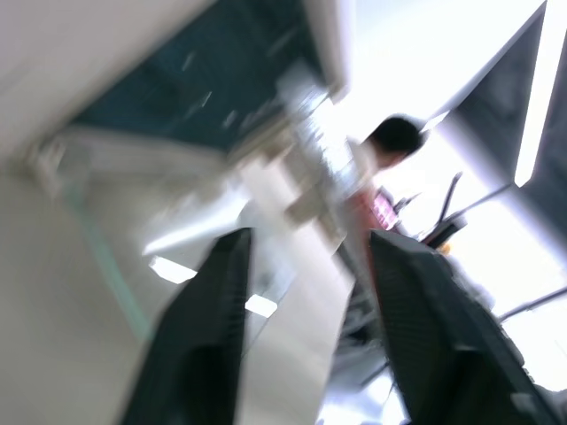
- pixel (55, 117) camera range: 7 in
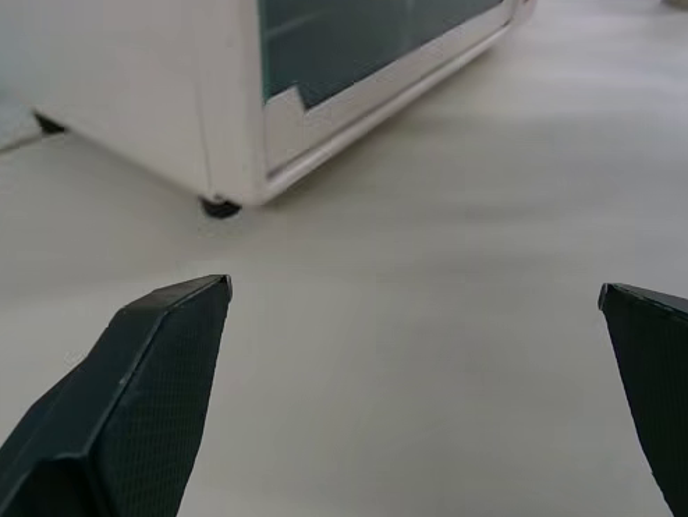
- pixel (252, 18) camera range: 7 in
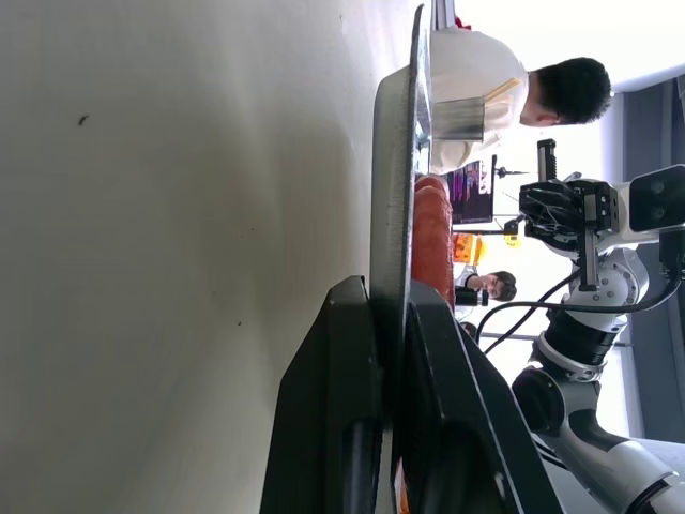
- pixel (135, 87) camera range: 3 in
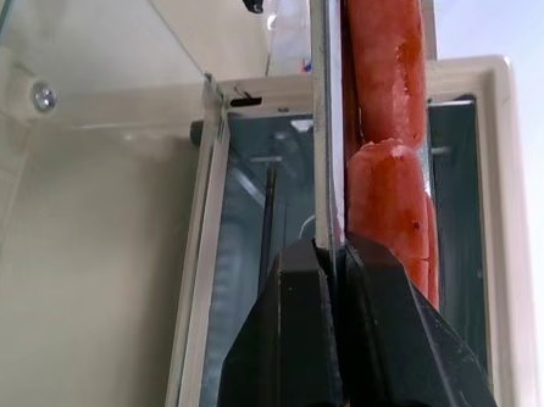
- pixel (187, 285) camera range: 11 in
